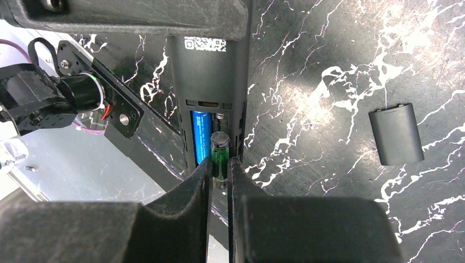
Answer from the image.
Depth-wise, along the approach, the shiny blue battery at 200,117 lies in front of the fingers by 0.3 inches.
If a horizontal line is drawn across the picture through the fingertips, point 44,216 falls below it.
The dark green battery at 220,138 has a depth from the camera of 5.2 inches.
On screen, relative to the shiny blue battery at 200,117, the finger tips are lower.
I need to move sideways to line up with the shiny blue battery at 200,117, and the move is 0.4 inches to the left.
